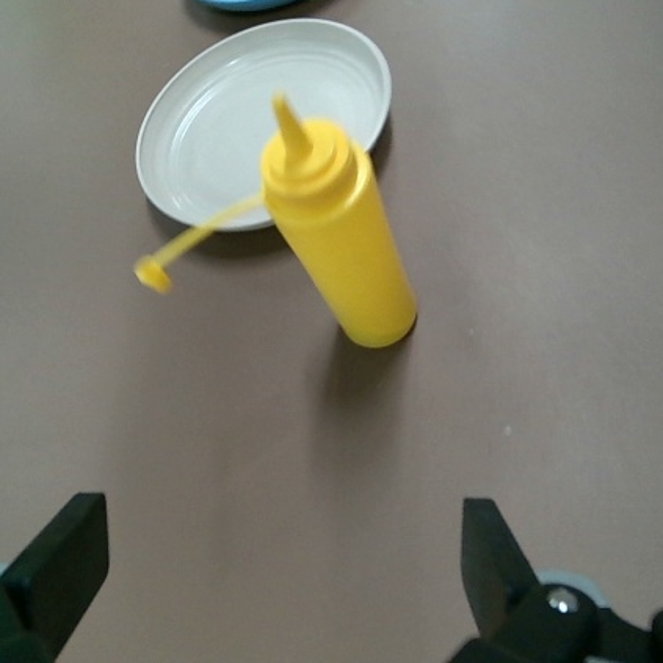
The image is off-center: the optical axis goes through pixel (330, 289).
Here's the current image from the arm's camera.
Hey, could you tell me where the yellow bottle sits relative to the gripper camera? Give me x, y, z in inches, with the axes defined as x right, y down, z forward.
(-0.1, -1.5, 9.1)

